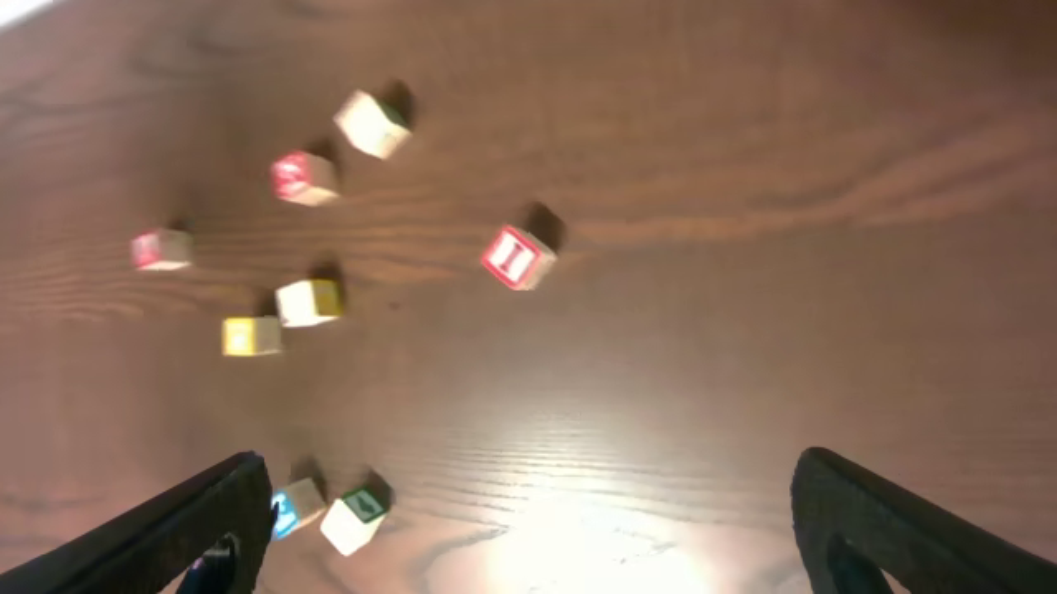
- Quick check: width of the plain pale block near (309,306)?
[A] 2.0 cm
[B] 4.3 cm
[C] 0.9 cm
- B
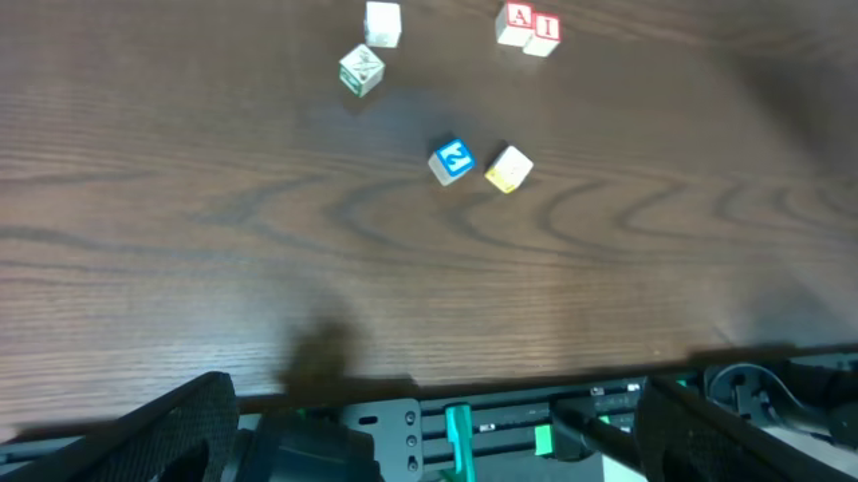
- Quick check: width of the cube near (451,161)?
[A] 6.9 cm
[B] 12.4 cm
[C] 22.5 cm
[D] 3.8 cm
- D
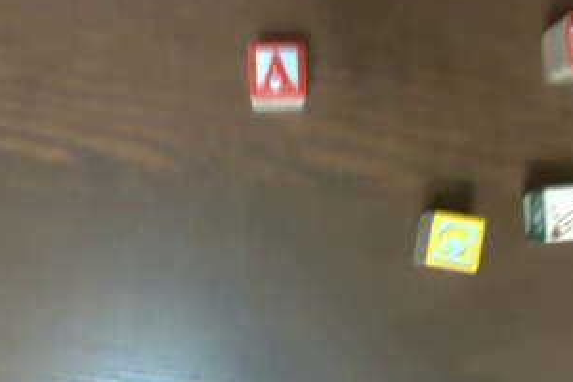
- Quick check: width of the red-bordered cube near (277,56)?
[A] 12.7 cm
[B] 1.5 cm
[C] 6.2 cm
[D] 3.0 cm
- D
